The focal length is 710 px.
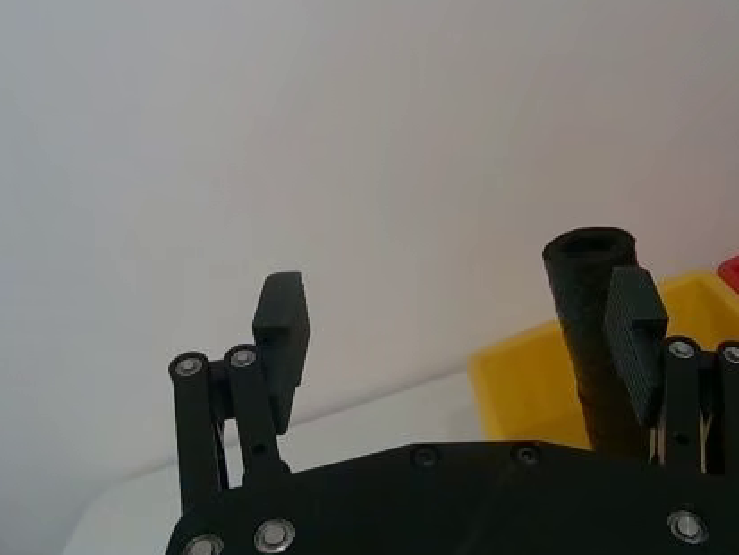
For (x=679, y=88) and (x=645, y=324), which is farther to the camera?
(x=679, y=88)

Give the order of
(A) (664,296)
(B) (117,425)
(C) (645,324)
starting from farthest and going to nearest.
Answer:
(B) (117,425) > (A) (664,296) > (C) (645,324)

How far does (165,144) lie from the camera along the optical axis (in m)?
0.495

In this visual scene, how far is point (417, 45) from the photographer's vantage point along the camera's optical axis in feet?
1.549

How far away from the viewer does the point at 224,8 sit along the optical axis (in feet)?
1.523

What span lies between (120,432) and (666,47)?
0.522 metres

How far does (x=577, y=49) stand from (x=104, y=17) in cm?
32.0

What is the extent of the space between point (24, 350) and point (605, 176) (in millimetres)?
462

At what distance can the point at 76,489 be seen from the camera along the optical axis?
2.054ft

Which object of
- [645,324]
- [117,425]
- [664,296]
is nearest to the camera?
[645,324]

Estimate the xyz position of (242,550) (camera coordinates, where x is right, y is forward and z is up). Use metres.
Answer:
(-0.018, 0.108, -0.040)

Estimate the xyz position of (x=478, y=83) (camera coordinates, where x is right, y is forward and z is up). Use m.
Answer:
(0.077, 0.483, 0.137)

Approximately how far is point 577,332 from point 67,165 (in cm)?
36.4

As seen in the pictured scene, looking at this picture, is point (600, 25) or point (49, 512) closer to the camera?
point (600, 25)

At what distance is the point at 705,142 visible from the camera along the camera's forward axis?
1.677ft

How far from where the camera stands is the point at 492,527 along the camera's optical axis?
10.5cm

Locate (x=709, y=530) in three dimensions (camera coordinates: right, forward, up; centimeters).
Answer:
(5.0, 10.2, -3.7)

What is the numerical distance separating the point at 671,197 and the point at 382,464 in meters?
0.479

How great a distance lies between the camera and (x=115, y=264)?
528 mm

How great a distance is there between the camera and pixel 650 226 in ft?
1.747

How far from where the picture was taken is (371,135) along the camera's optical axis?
1.613 ft

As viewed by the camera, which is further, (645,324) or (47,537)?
(47,537)

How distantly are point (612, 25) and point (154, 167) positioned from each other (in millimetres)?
336
